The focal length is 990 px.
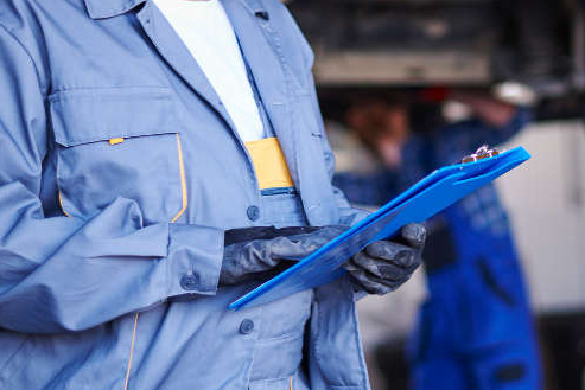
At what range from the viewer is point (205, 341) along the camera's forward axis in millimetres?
1199

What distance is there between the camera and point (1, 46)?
114 cm

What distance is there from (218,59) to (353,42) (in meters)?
1.53

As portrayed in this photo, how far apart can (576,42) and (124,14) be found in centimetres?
163

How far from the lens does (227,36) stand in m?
1.37

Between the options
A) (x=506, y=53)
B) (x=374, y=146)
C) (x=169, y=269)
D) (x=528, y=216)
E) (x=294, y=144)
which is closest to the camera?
(x=169, y=269)

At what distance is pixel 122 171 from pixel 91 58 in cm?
14

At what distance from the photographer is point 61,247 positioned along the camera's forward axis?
3.54 ft

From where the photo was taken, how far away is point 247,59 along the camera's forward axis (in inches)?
52.9

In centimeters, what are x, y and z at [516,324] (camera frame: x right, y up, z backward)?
(70, -41, -307)

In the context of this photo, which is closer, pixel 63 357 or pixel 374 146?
pixel 63 357

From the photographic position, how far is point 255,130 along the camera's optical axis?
132cm

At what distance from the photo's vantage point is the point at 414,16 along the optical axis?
2818mm

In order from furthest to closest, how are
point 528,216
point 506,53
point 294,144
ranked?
point 528,216 > point 506,53 > point 294,144

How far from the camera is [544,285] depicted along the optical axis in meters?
7.78

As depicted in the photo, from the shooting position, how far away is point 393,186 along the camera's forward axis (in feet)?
11.3

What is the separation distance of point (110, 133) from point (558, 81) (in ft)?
5.57

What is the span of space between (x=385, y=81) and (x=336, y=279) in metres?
1.59

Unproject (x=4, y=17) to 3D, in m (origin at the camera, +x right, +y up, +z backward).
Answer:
(-0.32, 0.20, -1.16)

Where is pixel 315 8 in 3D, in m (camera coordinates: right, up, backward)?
(0.06, 0.52, -2.77)

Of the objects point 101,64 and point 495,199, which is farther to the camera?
point 495,199

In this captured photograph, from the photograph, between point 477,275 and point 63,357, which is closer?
point 63,357

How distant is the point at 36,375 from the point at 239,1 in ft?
1.88
